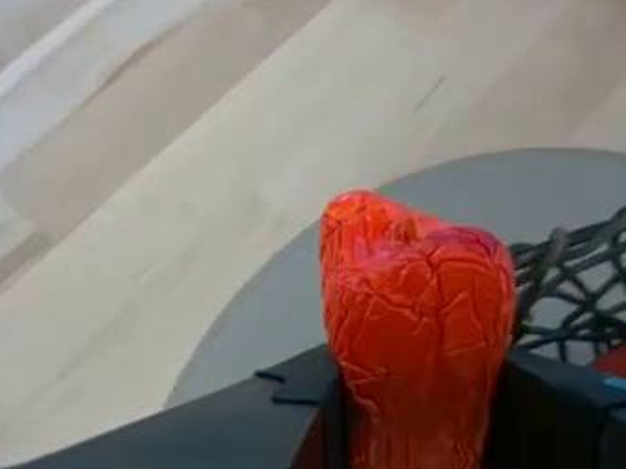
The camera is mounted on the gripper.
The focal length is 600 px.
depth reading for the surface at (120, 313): 0.264 m
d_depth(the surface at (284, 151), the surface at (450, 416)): 0.200 m
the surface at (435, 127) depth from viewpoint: 0.290 m
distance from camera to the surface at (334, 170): 0.284 m
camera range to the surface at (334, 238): 0.095 m
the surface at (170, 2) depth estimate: 0.319 m
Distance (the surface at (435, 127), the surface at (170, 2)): 0.151 m
